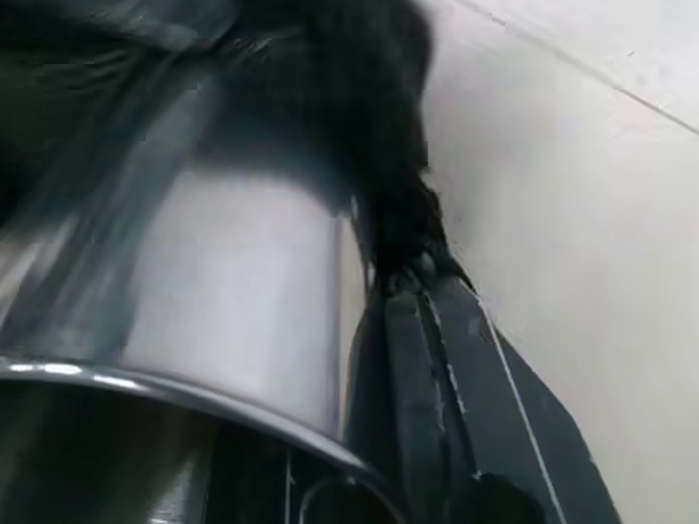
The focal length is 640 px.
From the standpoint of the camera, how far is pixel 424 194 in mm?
95

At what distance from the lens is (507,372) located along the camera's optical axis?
2.70 inches

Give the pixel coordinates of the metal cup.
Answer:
(173, 316)

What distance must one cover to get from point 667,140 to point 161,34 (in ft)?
0.47

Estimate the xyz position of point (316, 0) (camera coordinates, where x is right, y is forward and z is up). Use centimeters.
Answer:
(-0.4, 8.5, 3.6)

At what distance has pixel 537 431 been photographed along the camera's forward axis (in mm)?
63

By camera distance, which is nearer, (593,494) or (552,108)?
(593,494)

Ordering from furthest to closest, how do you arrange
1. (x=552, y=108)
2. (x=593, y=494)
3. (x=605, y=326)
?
(x=552, y=108), (x=605, y=326), (x=593, y=494)

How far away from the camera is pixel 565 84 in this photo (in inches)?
7.31

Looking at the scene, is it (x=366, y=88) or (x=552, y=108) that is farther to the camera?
(x=552, y=108)

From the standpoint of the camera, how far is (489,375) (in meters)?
0.07

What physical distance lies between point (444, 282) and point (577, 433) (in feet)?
0.08

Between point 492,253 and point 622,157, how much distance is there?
5.3cm

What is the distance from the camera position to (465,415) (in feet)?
0.21

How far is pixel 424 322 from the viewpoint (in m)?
0.07

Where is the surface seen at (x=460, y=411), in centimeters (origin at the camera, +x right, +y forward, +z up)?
(1.1, 6.4, -1.4)

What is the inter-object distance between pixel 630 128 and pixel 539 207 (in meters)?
0.05

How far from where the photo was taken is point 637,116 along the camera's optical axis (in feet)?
0.59
